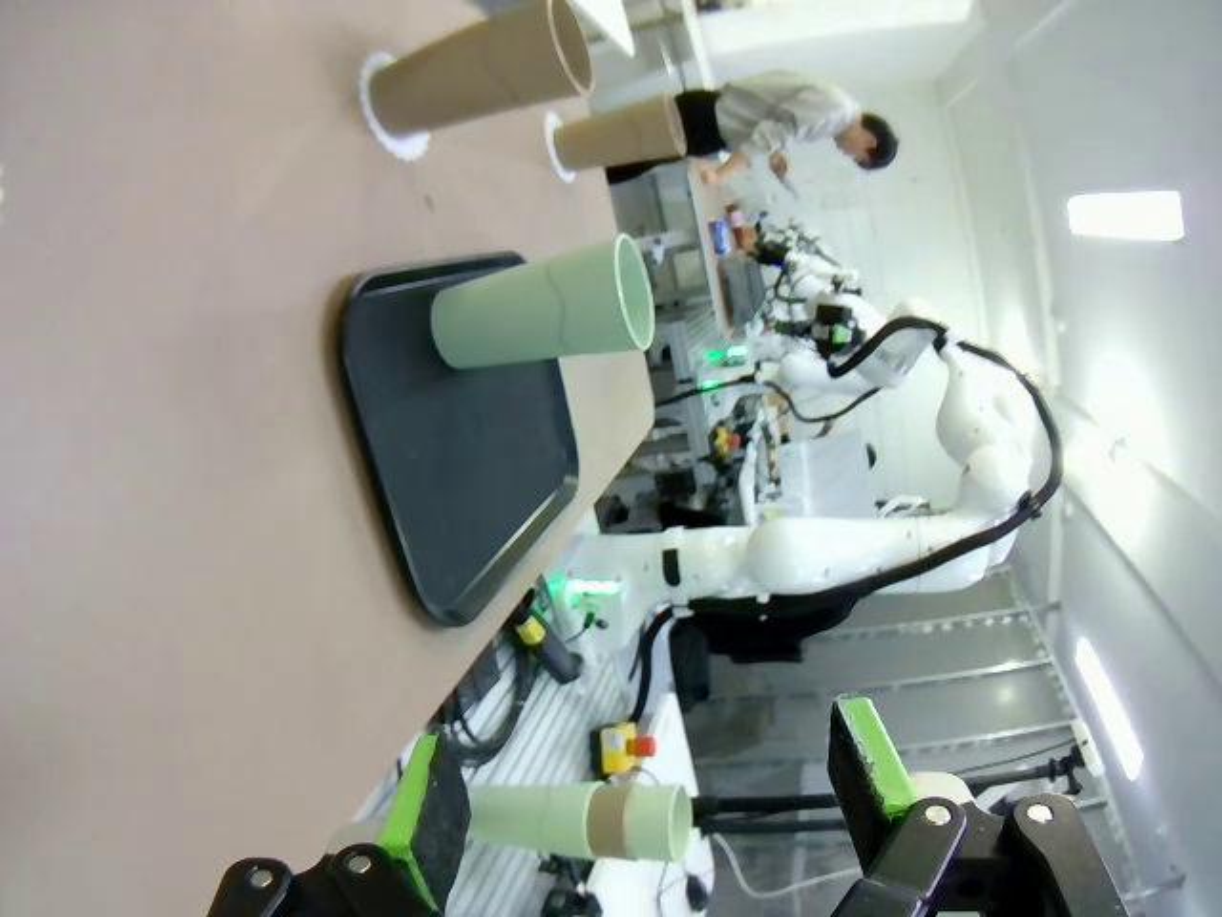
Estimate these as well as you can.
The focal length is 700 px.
### Give an estimate of the overall length of the mint cup @ (583, 300). Tell me briefly.
Roughly 6.8 in at its longest.

### Give me the width of the mint cup @ (583, 300), please. Tell me briefly.
About 2.8 in, judging by the image.

### At what distance from the camera does the black tray appear? Tell me briefly.
22.2 in.

